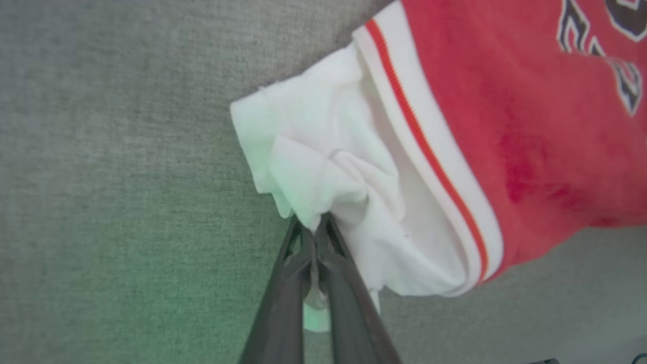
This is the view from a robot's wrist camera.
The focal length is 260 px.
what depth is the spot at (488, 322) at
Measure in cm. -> 14.6cm
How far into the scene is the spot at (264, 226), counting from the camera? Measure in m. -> 0.102m
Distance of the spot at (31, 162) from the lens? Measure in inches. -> 2.9in
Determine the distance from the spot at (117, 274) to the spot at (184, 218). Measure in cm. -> 3.0cm
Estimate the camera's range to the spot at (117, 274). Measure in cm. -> 8.9cm
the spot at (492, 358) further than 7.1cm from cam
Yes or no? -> Yes
